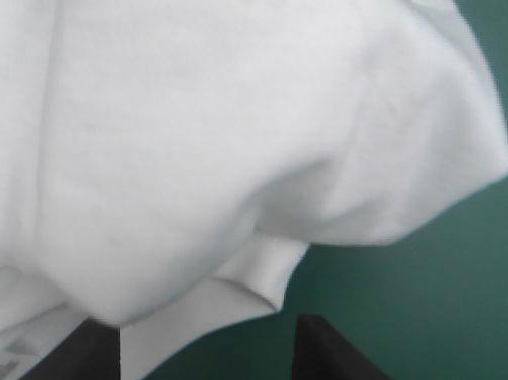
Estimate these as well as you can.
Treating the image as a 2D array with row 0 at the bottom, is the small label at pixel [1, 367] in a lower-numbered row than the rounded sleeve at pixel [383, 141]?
yes
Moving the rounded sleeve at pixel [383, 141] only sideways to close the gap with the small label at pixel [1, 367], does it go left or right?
left
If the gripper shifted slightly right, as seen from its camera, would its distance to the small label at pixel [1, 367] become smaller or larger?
larger
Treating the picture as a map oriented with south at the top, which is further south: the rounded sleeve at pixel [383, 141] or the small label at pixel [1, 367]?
the rounded sleeve
